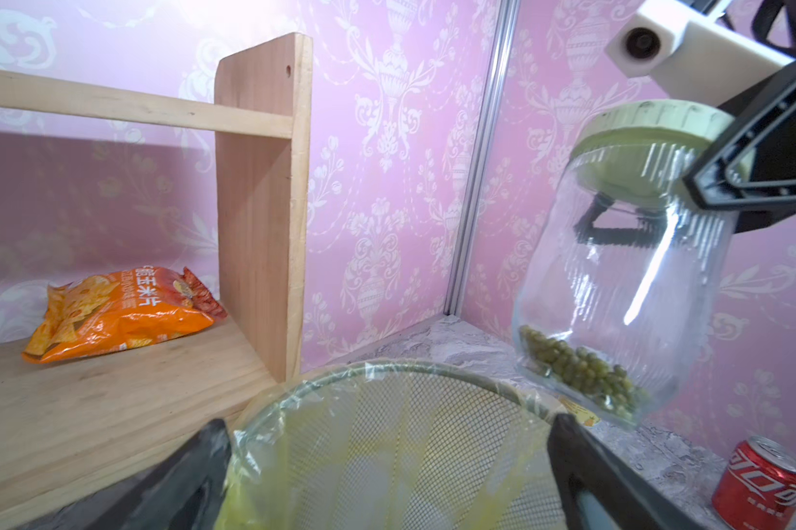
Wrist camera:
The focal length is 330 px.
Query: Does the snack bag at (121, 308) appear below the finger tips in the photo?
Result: No.
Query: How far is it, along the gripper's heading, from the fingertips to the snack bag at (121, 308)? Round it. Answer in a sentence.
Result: The approach-axis offset between the TCP and the snack bag at (121, 308) is 7 in.
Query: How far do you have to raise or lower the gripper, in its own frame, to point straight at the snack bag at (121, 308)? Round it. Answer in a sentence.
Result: In the gripper frame, the vertical correction needed to align with the snack bag at (121, 308) is 4 in down.
